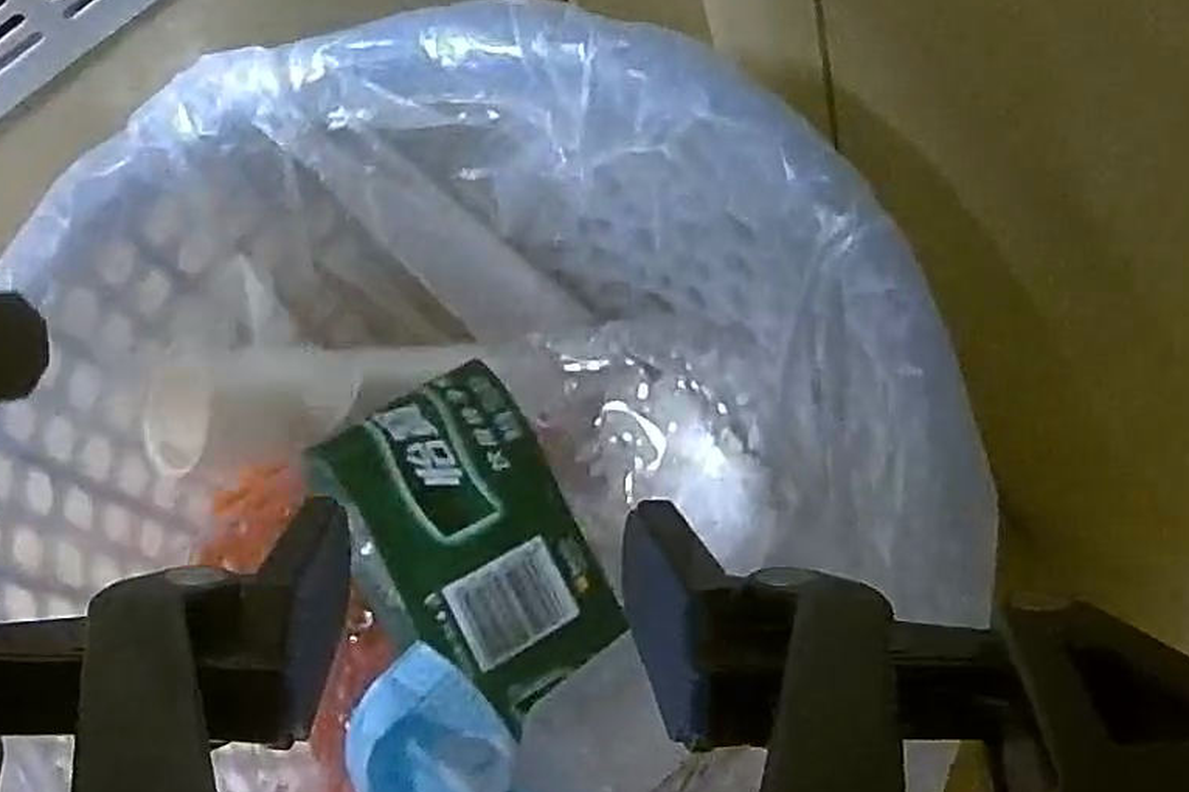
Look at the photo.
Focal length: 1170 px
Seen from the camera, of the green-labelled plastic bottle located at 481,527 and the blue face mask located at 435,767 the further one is the green-labelled plastic bottle.
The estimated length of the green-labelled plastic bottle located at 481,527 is 8.0 centimetres.
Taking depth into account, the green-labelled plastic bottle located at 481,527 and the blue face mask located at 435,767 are 6.3 centimetres apart.
